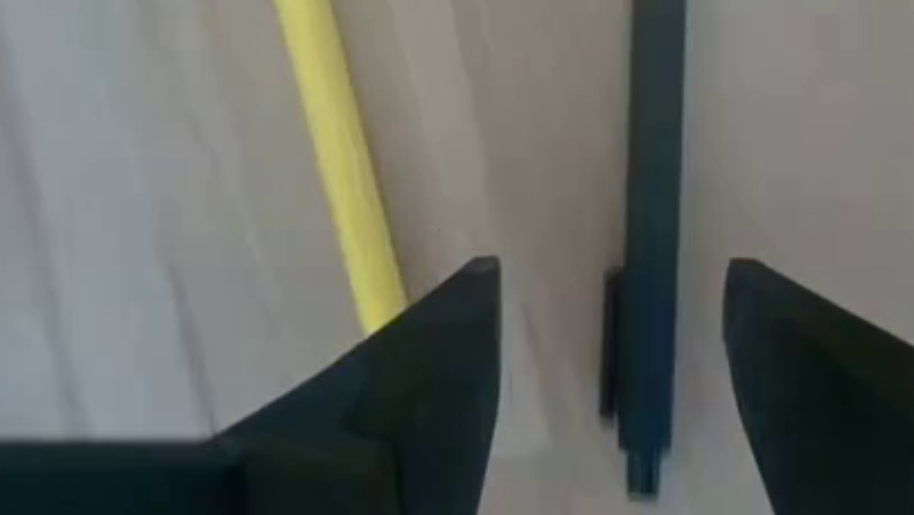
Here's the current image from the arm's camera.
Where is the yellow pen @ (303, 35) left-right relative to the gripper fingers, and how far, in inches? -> Best guess: 2.3 in left.
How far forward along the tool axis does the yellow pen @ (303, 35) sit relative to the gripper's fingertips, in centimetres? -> 4.5 cm more.
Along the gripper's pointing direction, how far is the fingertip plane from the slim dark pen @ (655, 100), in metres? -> 0.037 m from the fingertips.
